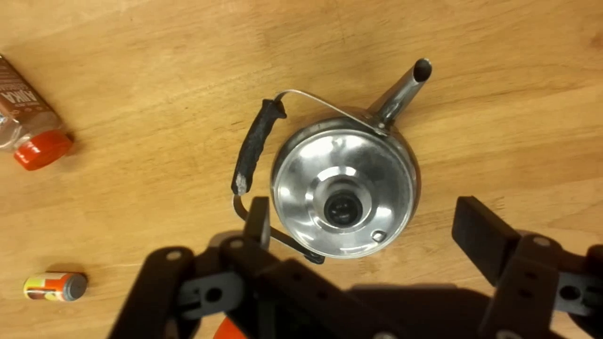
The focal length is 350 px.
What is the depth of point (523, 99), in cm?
27.6
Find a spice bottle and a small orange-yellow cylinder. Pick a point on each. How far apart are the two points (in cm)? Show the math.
Spice bottle: pixel (32, 118), depth ≈ 30.5 cm
Small orange-yellow cylinder: pixel (55, 286), depth ≈ 36.2 cm
Difference in the image plane ≈ 16.8 cm
Depth difference = 36.2 - 30.5 = 5.7 cm
Distance = sqrt(difference in the image plane^2 + depth difference^2) = sqrt(16.8^2 + 5.7^2) = 17.7 cm
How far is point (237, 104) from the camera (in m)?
0.307
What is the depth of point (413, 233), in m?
0.322
